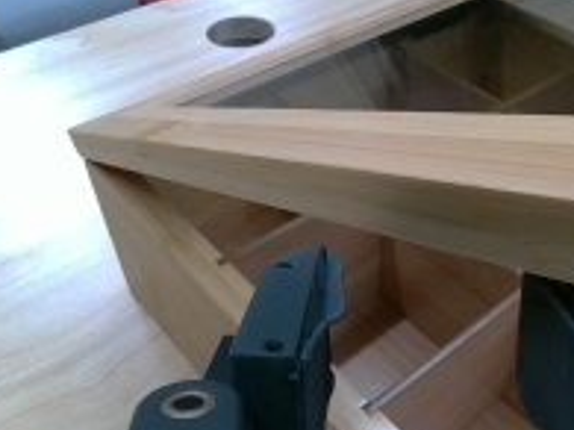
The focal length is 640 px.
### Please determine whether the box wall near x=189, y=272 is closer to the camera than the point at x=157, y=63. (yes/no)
Yes.

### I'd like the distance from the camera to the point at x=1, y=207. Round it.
14 inches.

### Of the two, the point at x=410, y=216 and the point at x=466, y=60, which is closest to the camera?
The point at x=410, y=216.

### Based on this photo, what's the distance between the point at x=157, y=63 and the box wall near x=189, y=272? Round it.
11 inches.

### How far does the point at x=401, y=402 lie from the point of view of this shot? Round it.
7 inches.

